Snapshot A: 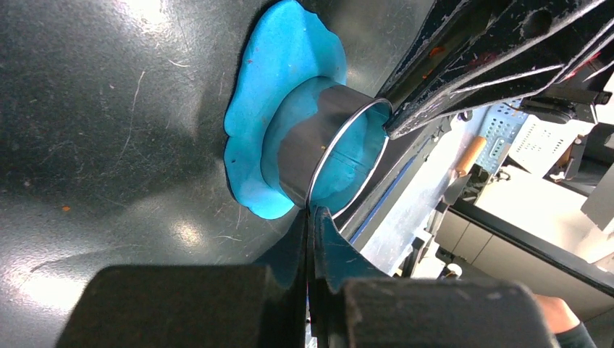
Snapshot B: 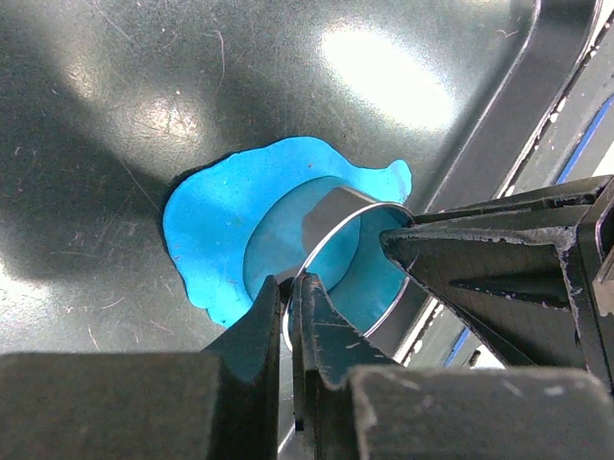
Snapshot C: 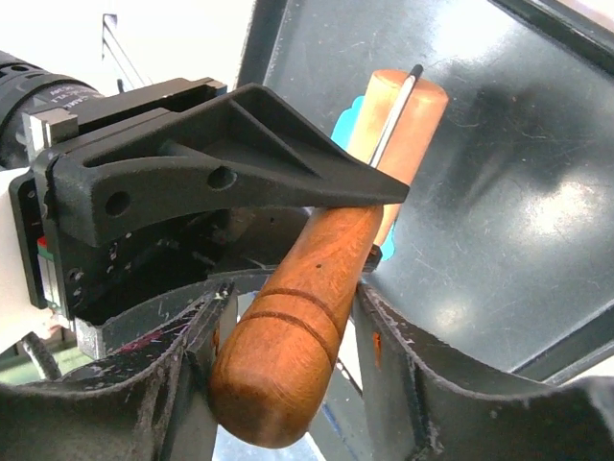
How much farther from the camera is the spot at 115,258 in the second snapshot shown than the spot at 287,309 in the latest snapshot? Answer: 2.9 centimeters.
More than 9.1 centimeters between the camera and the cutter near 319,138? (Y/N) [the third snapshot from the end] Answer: Y.
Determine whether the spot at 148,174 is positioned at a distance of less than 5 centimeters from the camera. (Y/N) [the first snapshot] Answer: N.
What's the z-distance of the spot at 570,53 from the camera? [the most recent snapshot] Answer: Roughly 19.9 centimeters.
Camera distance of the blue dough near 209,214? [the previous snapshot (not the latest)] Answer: Roughly 15.0 centimeters.
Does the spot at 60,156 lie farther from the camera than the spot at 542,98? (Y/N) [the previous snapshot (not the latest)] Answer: N.
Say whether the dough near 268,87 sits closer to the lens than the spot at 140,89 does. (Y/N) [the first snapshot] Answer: N.
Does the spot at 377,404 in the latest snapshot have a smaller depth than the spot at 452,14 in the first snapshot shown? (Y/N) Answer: Y.
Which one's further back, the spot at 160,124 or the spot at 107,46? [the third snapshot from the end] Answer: The spot at 160,124.
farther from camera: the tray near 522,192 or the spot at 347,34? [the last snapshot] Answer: The spot at 347,34.
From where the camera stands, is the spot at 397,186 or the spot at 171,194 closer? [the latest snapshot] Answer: The spot at 171,194.
